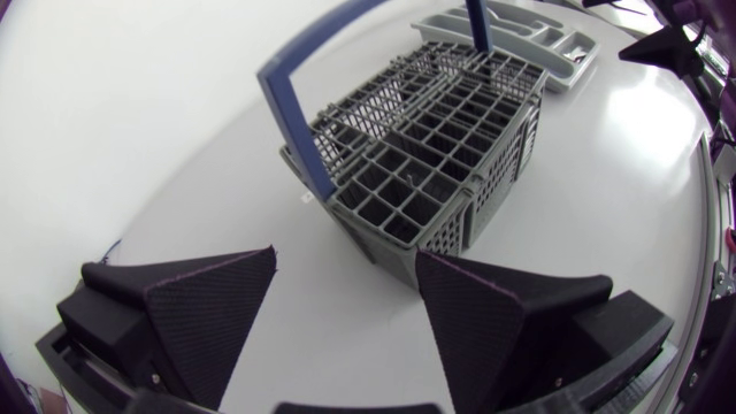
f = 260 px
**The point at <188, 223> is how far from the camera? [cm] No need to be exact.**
40 cm

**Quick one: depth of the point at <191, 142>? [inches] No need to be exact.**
21 in

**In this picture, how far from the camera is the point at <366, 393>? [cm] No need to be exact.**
18 cm

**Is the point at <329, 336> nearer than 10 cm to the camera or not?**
no

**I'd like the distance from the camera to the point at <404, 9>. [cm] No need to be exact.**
72 cm

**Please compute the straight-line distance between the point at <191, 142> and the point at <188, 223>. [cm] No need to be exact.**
25 cm

